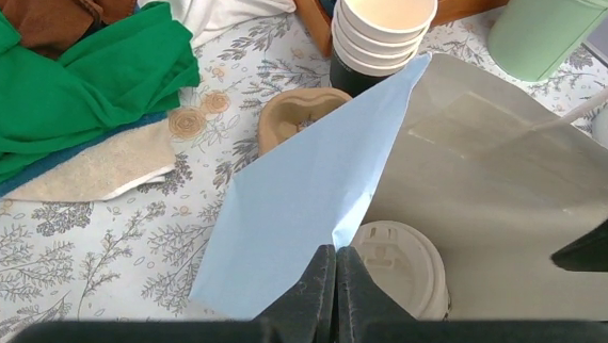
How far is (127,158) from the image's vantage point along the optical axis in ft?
1.488

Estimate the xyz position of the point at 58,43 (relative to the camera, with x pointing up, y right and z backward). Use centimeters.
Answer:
(11.1, -21.2, -42.2)

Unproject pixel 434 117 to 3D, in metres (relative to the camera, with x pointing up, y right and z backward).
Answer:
(0.027, 0.066, -0.227)

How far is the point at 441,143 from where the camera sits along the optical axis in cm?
24.6

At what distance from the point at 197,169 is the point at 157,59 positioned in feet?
0.384

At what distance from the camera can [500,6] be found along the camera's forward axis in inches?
25.18

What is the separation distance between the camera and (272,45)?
0.571m

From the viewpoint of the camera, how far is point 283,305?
0.093 metres

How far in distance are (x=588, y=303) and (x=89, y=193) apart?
42.8cm

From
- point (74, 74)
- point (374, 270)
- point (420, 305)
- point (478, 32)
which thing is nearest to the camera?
point (420, 305)

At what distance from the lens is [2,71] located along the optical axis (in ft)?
1.326

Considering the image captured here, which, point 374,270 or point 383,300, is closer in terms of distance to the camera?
point 383,300

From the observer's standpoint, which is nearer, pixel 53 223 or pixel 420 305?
pixel 420 305

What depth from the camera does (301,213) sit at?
0.592 ft

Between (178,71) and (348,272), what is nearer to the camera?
(348,272)

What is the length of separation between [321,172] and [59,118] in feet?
1.051

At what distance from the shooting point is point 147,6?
1.584 feet

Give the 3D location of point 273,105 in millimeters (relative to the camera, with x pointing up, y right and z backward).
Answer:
(63, -28, -449)

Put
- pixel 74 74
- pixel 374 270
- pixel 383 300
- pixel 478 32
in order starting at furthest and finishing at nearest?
pixel 478 32
pixel 74 74
pixel 374 270
pixel 383 300

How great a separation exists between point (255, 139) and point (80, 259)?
20.8 centimetres

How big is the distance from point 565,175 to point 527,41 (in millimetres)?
379

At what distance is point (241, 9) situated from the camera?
1.848 feet

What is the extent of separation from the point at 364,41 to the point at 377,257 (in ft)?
0.648
